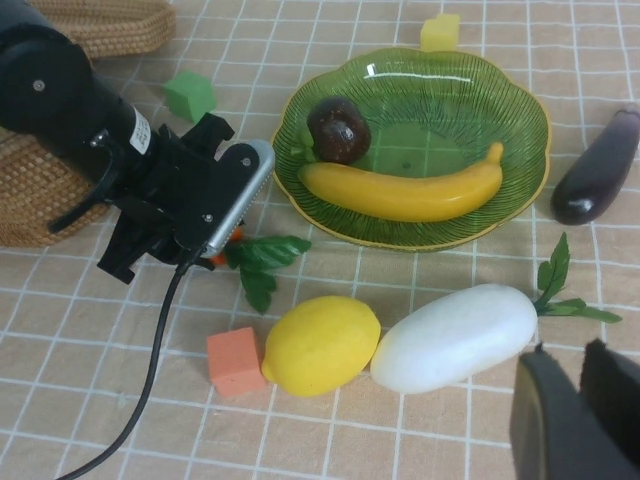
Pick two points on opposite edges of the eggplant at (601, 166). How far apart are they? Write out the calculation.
True size: about 4.4 cm
Edge pixels: (584, 152), (623, 184)
Apparent size = sqrt((623 - 584)^2 + (184 - 152)^2) = 50 px
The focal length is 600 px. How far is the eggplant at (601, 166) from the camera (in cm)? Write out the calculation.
Depth = focal length * true size / apparent size = 600 * 4.4 / 50 = 52.8 cm
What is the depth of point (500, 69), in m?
0.58
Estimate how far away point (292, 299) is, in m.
0.50
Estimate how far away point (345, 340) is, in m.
0.41
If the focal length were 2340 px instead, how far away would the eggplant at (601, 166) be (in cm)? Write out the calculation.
Depth = focal length * true size / apparent size = 2340 * 4.4 / 50 = 205.9 cm
